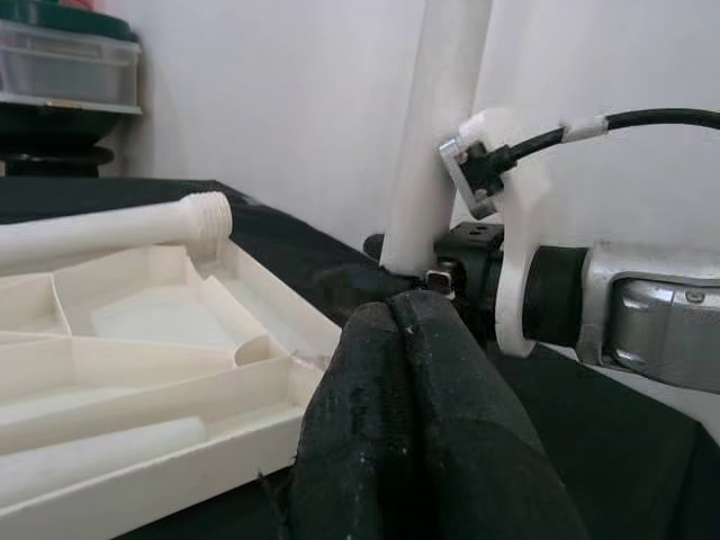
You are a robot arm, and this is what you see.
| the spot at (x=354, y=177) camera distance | 25.6 inches. |
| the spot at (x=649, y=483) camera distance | 12.7 inches. |
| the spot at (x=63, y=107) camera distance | 37.3 inches. |
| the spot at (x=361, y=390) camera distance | 2.6 inches. |
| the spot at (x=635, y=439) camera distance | 14.4 inches. |
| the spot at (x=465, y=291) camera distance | 9.8 inches. |
